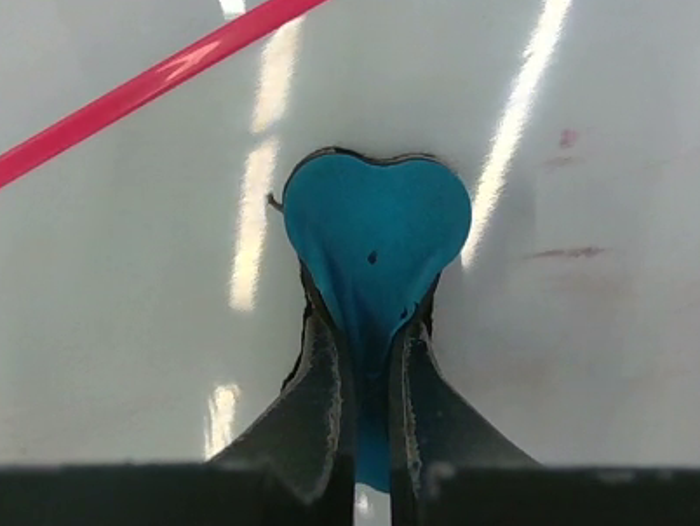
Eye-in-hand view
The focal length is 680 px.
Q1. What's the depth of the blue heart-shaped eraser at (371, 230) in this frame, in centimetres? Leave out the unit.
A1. 12.6

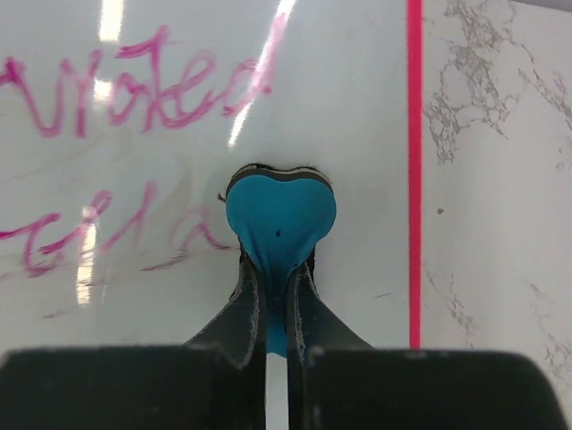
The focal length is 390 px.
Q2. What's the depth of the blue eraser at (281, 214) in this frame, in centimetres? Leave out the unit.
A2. 13.3

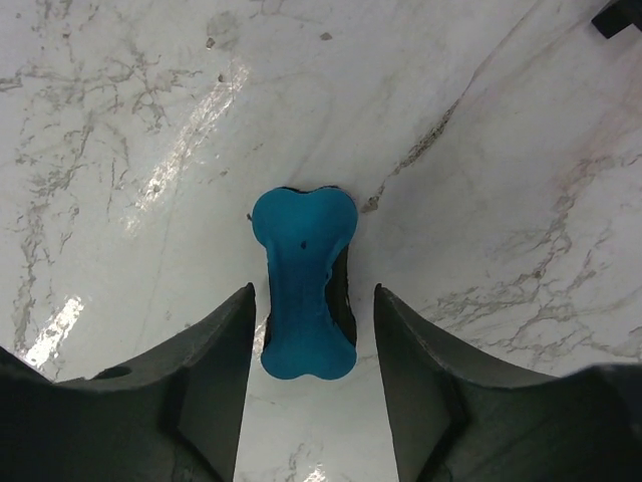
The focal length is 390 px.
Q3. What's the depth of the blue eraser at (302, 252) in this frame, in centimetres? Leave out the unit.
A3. 13.9

